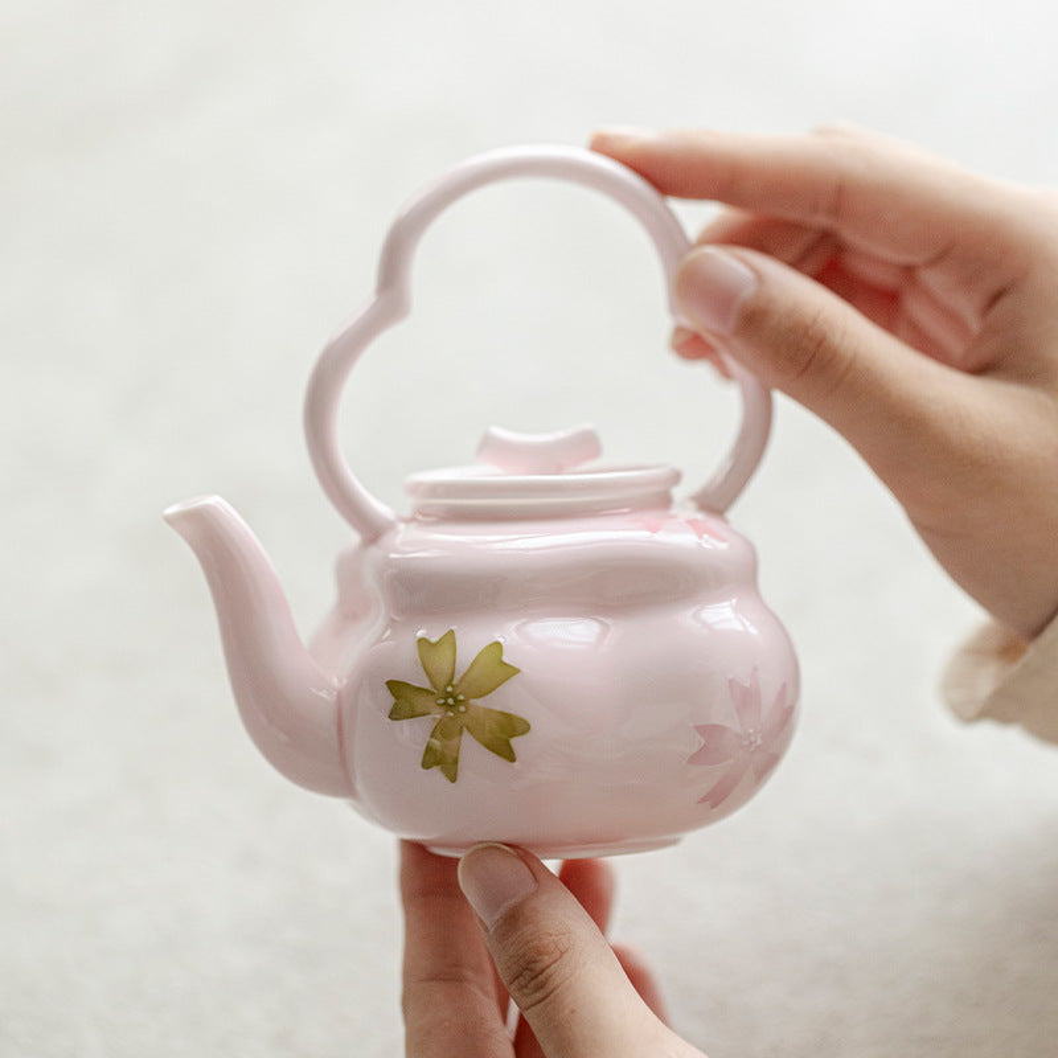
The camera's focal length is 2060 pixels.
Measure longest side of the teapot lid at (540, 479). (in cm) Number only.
5.2
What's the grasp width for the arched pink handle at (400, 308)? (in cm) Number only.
8.0
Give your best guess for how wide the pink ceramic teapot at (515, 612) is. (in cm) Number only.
11.9
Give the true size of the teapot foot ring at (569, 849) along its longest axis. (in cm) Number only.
4.7
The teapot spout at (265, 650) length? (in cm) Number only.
6.0
